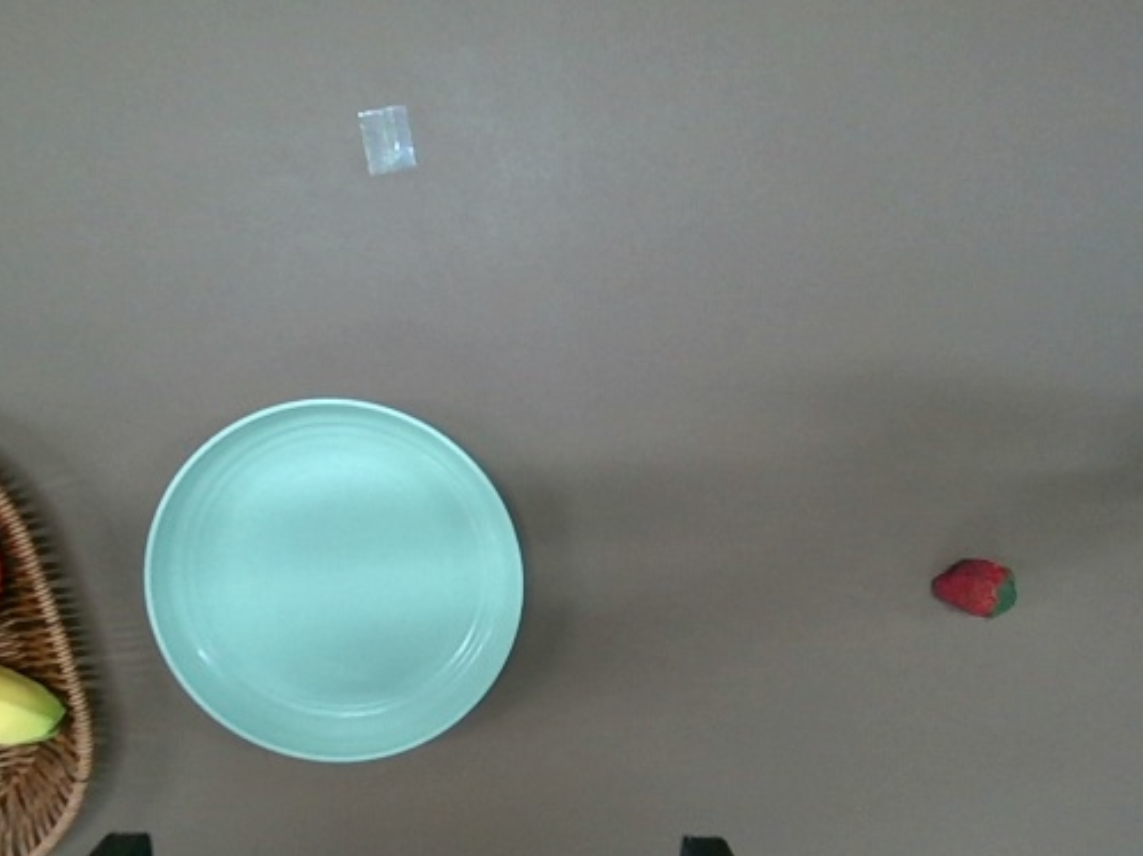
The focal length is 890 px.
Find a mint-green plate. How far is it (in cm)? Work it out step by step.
Location: (338, 567)
Opposite edges: (145, 580), (522, 580)
Size in the image = 522 − 145 = 377 px
Physical size ≈ 19.6 cm
Distance from the camera = focal length × physical size / size in the image = 890 × 19.6 / 377 = 46.3 cm
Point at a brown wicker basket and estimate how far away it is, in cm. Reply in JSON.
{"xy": [1, 806], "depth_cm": 50.3}
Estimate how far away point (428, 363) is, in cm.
46.5
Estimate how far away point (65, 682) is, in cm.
47.1
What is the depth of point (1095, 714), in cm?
51.3
